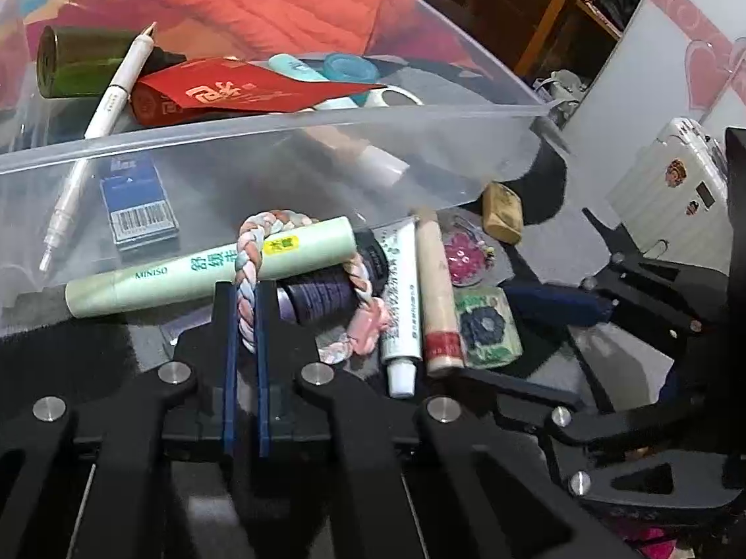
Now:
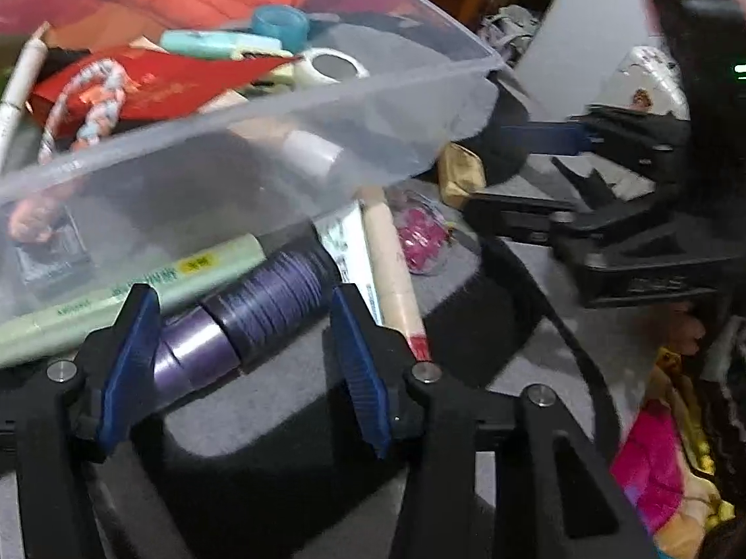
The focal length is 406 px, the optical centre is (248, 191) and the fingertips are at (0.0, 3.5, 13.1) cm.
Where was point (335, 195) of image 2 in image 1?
[394, 209]
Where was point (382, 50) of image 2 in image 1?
[442, 94]
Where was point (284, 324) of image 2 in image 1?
[341, 305]
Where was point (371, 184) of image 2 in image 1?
[425, 206]
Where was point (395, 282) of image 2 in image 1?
[439, 289]
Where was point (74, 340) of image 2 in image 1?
[149, 301]
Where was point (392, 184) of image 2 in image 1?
[443, 209]
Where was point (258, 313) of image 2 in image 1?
[324, 294]
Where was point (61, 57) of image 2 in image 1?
[161, 57]
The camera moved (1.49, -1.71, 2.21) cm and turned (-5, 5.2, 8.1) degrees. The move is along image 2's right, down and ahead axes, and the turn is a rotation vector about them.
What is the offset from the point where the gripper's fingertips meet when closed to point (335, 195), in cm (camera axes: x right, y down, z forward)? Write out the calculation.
Match in image 1: (394, 209)
Lens distortion: small
Without the rotation = (394, 209) rotated by (5, -5.2, -8.1) degrees = (353, 156)
Disparity in y = 156 - 195 = -39 px
Pixels from centre = 156 - 191 = -35 px
Depth = (focal length * move down - pixels from centre * move ahead) / disparity = (406 * (-1.71) - (-35) * 2.21) / (-39) = (-694.26 - (-77.35)) / (-39) = -616.91 / (-39) = 15.8 cm
Right of the camera = (x - centre x) * depth / focal length = (335 - 248) * 15.8 / 406 = 3.4 cm
Down from the camera = (y - centre y) * depth / focal length = (195 - 191) * 15.8 / 406 = 0.2 cm
From the fingertips = (right, down, depth) - fingertips = (3.4, 0.2, 15.8) - (0.0, 3.5, 13.1) = (3.4, -3.3, 2.7) cm
Would the fingertips close on that exact spot? no
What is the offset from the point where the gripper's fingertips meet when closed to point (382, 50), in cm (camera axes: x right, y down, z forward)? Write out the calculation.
Match in image 1: (442, 94)
Lens distortion: too large to triangulate
Estimated depth ≈ 20.7 cm
Right of the camera ≈ 7.5 cm
Down from the camera ≈ -7.9 cm
From the fingertips = (right, down, depth) - fingertips = (7.5, -7.9, 20.7) - (0.0, 3.5, 13.1) = (7.5, -11.4, 7.6) cm
Would the fingertips close on that exact spot? no
